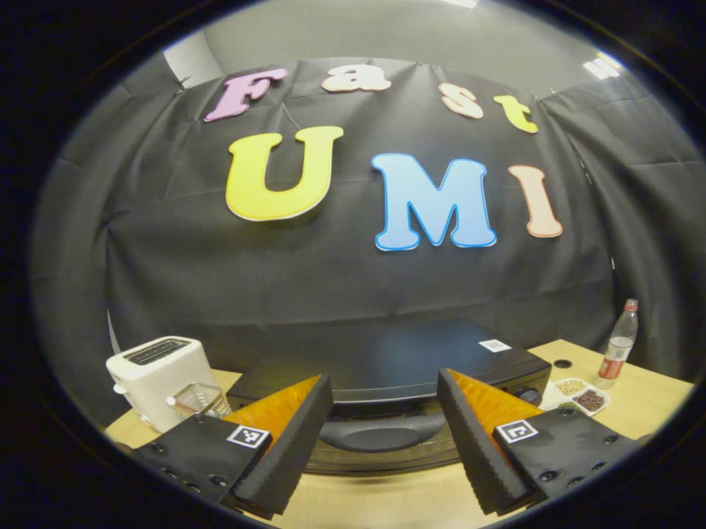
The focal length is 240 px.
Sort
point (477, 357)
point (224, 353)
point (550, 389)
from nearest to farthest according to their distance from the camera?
point (477, 357)
point (550, 389)
point (224, 353)

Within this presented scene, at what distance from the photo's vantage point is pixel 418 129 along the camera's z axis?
61.9 cm

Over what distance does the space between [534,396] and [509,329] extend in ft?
1.550

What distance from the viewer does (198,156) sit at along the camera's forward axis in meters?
0.570

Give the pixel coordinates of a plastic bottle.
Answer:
(619, 346)

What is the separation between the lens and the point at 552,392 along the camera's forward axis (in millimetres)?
272

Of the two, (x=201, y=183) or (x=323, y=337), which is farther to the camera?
(x=201, y=183)

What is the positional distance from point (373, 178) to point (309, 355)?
51.5cm

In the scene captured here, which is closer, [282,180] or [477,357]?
[477,357]

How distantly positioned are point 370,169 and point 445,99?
1.741 feet

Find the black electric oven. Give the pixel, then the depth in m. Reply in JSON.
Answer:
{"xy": [407, 361], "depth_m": 0.250}

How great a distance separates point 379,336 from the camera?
0.353 meters

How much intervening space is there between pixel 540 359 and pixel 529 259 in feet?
1.736

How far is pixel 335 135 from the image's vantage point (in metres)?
0.597

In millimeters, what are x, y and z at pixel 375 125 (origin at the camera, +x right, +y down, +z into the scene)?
(57, -496, 615)

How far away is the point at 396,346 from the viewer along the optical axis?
300 millimetres

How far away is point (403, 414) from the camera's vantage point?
0.551 feet

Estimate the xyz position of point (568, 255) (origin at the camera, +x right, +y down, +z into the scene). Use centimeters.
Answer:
(75.5, -4.3, 56.8)

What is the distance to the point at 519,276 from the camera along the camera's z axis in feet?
1.865

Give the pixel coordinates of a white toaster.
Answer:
(159, 376)

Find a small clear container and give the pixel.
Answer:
(198, 400)
